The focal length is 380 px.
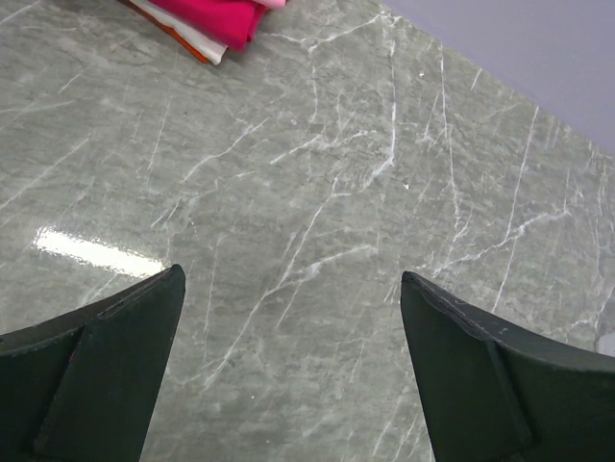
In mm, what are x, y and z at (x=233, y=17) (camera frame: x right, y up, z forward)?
(-72, 217, 375)

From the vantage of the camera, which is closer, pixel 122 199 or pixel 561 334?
pixel 122 199

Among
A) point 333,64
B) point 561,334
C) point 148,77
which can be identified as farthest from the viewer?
point 561,334

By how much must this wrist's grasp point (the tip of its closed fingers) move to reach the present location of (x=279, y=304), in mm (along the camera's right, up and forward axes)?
(-23, -58, 251)

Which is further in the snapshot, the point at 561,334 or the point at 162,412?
the point at 561,334

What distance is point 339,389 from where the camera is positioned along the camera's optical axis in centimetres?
40.7

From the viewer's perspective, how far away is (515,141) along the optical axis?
25.45 inches

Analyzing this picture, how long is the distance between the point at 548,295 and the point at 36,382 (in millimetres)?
683

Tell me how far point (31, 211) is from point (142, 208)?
9.0cm

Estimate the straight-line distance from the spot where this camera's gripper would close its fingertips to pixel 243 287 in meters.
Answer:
0.249

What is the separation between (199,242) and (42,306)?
14.2cm

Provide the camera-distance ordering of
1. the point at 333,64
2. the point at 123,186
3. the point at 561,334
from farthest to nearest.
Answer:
the point at 561,334 > the point at 333,64 > the point at 123,186

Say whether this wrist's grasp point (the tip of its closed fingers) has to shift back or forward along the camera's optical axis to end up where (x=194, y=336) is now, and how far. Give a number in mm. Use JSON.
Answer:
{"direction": "forward", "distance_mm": 208}

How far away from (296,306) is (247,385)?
0.093m

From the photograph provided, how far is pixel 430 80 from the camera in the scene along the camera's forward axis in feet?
1.929

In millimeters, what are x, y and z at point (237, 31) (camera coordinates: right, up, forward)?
(-69, 206, 380)

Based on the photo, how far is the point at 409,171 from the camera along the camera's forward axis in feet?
1.720

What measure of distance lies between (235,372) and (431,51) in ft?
1.848

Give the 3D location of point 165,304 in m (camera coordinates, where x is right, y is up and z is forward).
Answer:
(-0.049, -0.025, 0.131)

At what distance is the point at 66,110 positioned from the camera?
353 millimetres

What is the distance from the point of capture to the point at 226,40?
393 mm

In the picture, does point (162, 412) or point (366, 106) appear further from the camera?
point (366, 106)

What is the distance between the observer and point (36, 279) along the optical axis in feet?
1.031

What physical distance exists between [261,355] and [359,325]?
0.399 feet

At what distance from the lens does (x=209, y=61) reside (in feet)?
1.412

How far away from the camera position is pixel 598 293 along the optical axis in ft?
2.135

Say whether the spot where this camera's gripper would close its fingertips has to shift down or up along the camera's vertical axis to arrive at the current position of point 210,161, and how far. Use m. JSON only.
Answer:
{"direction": "up", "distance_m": 0.095}
